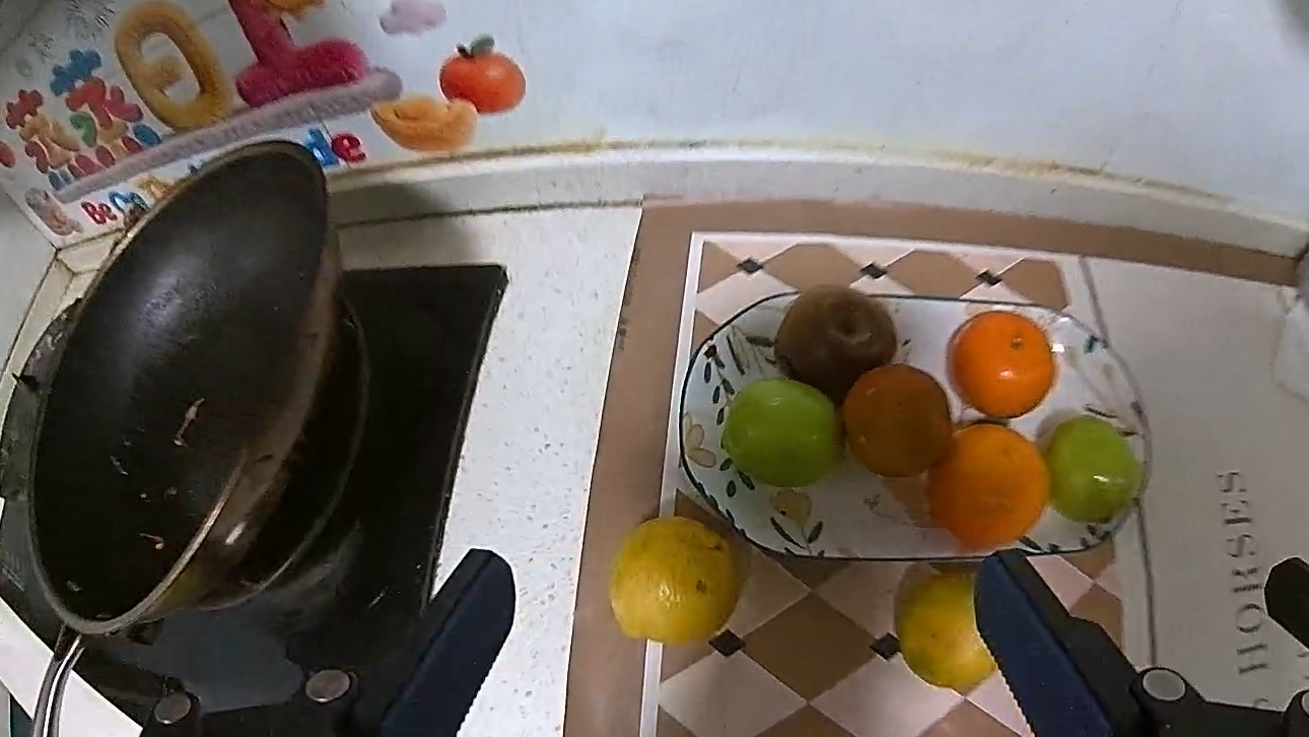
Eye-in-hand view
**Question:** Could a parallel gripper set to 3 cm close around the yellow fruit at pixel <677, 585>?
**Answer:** no

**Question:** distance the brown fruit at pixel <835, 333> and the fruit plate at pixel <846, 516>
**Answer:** 9.7 cm

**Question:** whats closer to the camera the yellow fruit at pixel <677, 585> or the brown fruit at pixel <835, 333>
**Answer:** the yellow fruit

